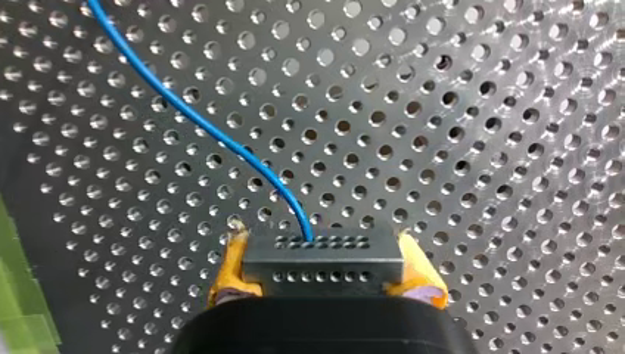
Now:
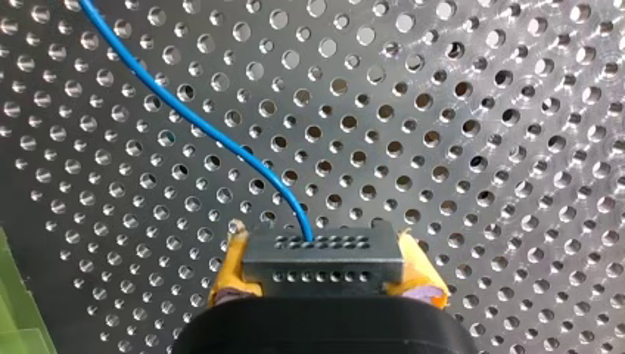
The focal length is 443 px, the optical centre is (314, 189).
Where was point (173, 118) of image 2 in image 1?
[179, 119]
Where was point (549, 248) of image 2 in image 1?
[527, 248]
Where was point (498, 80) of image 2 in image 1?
[483, 90]
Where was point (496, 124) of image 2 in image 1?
[479, 131]
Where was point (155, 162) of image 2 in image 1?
[161, 160]
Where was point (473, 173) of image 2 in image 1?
[458, 176]
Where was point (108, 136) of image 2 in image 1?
[117, 134]
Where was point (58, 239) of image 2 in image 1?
[65, 230]
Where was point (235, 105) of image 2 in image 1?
[237, 108]
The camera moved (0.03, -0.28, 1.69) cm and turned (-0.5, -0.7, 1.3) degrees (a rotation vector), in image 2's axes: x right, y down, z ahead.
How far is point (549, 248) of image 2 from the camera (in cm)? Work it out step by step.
Match in image 1: (527, 248)
Lens distortion: small
Without the rotation = (527, 248) rotated by (0.5, 0.7, -1.3) degrees = (535, 239)
Disparity in x = 535 − 549 = -14 px
Pixels from centre = 535 − 314 = 221 px
Depth = (focal length × move right − pixels from centre × move ahead) / disparity = (443 × 0.03 − 221 × 1.69) / (-14) = (13.29 − 373.49) / (-14) = -360.2 / (-14) = 25.7 cm
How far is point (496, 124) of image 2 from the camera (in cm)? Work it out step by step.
Match in image 1: (479, 131)
Lens distortion: small
Without the rotation = (479, 131) rotated by (0.5, 0.7, -1.3) degrees = (484, 123)
Disparity in x = 484 − 496 = -12 px
Pixels from centre = 484 − 314 = 170 px
Depth = (focal length × move right − pixels from centre × move ahead) / disparity = (443 × 0.03 − 170 × 1.69) / (-12) = (13.29 − 287.3) / (-12) = -274.01 / (-12) = 22.8 cm
